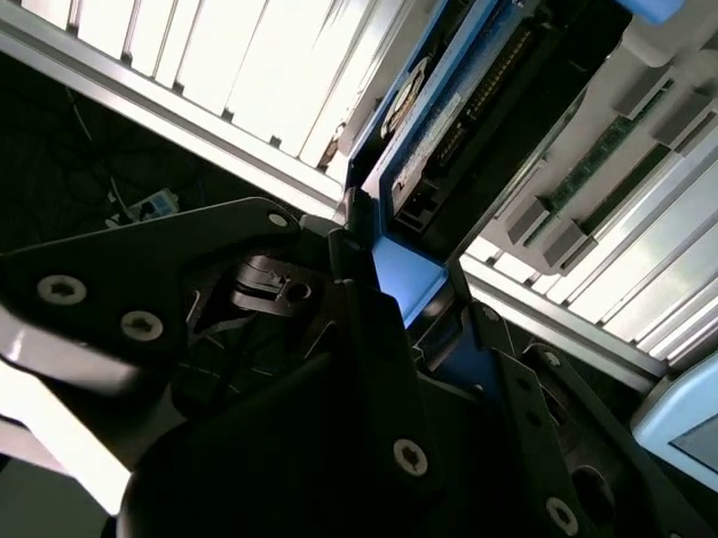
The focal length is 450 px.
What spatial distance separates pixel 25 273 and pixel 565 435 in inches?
4.35

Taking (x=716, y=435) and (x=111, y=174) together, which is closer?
(x=716, y=435)

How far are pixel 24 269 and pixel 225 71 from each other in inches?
11.60

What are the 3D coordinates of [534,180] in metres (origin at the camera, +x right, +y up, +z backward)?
(0.127, 0.064, -0.328)

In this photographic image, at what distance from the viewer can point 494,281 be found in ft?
1.278

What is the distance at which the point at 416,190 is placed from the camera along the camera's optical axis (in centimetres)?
13.1

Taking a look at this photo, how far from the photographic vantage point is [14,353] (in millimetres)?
63

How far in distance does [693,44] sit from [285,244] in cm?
31.7

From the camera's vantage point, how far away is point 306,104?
328 millimetres

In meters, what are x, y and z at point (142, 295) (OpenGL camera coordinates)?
(-0.035, -0.004, -0.073)

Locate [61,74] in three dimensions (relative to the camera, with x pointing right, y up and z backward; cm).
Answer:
(-21.9, 14.3, -32.8)

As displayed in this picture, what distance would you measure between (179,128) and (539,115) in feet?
0.981

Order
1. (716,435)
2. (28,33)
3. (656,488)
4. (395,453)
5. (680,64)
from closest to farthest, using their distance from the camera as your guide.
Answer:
(395,453) → (656,488) → (680,64) → (28,33) → (716,435)

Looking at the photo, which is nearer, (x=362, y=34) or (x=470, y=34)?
(x=470, y=34)

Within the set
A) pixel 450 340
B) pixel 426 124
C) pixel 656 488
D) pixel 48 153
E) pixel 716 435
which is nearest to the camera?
pixel 656 488

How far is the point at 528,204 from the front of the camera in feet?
1.117

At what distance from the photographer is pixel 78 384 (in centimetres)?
6.4

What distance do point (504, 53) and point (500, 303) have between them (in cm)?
30.9

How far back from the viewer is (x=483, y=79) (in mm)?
118

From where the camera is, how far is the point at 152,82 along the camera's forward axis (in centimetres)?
32.7

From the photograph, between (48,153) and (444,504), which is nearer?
(444,504)

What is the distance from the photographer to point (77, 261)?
0.237ft

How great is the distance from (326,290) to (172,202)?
4.297 feet
